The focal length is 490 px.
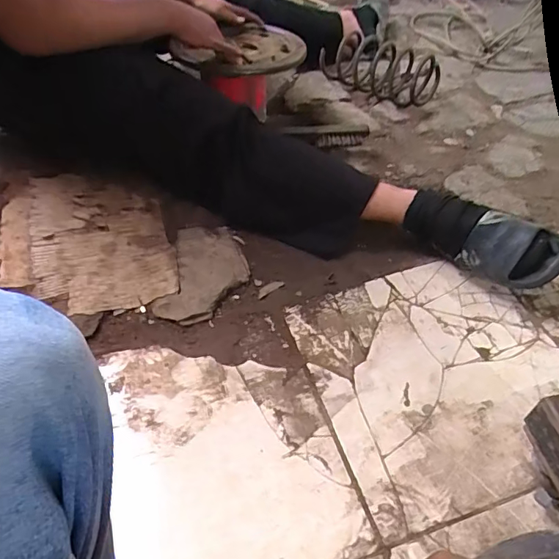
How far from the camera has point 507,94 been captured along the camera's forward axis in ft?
4.076

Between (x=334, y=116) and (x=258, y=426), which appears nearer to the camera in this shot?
(x=258, y=426)

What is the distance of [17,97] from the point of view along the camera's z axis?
91.2cm

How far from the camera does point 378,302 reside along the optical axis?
33.42 inches

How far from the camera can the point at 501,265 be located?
2.614 ft

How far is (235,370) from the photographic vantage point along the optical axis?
76.8 cm

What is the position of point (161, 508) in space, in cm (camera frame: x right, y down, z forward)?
(-15.2, 29.3, 63.1)

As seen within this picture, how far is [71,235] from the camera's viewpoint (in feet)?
2.990

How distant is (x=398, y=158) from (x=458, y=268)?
31.3 cm

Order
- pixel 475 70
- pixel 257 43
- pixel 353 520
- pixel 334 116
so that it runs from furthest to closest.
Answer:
pixel 475 70, pixel 334 116, pixel 257 43, pixel 353 520

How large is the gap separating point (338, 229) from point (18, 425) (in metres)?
0.742

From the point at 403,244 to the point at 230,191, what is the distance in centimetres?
36.6

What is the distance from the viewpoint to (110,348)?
79.7 cm

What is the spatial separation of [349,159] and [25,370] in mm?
982

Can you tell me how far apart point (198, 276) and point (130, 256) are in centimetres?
14.1

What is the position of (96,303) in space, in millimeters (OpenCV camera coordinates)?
(-308, 40, 828)

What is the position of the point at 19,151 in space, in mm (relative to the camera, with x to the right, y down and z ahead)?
(-567, -279, 1074)

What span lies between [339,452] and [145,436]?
0.275 m

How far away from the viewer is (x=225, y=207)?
3.369 ft

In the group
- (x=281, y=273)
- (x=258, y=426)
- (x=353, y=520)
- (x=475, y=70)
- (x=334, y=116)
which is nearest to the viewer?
(x=353, y=520)

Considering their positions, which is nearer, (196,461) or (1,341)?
(1,341)

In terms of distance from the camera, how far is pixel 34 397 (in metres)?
0.206
